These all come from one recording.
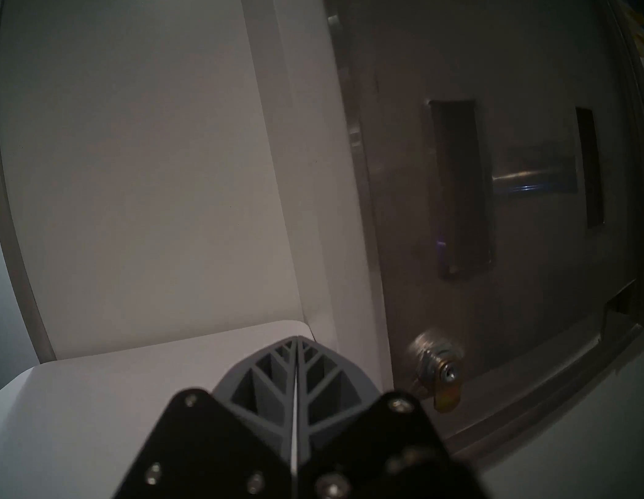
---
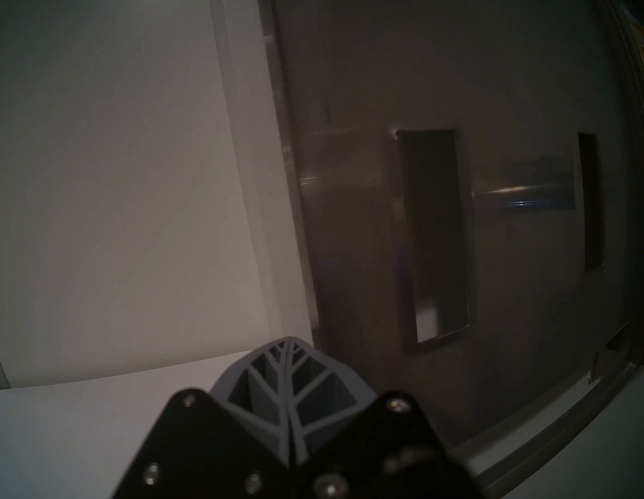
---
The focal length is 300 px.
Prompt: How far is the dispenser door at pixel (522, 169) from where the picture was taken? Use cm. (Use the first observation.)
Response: 16

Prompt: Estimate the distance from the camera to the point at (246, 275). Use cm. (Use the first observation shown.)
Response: 46

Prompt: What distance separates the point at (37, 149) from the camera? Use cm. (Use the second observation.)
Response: 33

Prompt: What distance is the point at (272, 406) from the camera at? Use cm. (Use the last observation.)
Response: 8

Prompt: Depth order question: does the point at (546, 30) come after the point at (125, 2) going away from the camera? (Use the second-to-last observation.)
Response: No.

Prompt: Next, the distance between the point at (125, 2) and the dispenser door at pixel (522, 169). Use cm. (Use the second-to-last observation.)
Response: 58

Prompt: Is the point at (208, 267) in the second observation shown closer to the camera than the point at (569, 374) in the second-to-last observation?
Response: No.

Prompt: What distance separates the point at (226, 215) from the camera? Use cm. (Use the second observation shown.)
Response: 41

